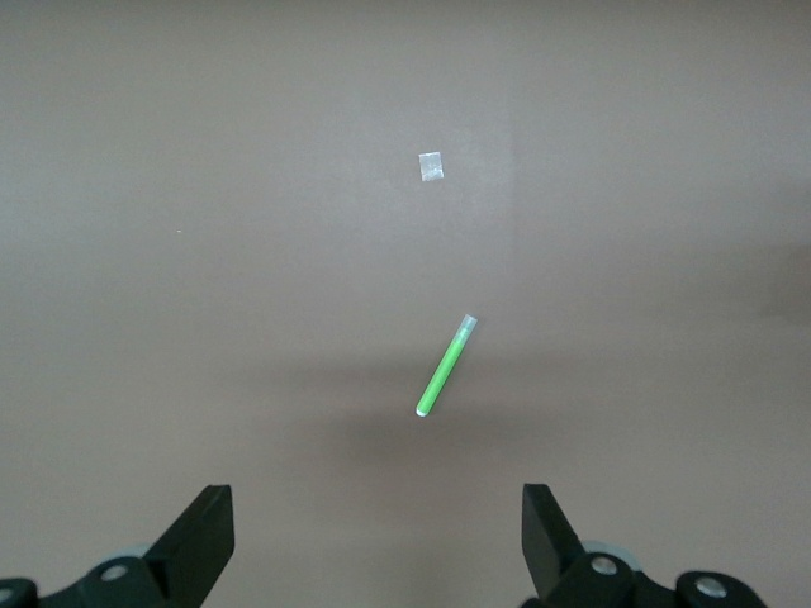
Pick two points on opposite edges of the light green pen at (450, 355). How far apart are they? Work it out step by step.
Real size ≈ 12.9 cm
Edges: (419, 414), (472, 317)
Size in the image = √((472 - 419)² + (414 - 317)²) = 111 px
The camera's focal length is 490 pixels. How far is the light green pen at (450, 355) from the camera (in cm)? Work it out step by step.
Depth = focal length × real size / size in the image = 490 × 12.9 / 111 = 56.9 cm
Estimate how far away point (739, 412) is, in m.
0.571
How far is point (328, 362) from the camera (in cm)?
58.4
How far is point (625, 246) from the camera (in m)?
0.554
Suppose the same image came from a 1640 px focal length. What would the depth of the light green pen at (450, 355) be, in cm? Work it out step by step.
Depth = focal length × real size / size in the image = 1640 × 12.9 / 111 = 190.6 cm
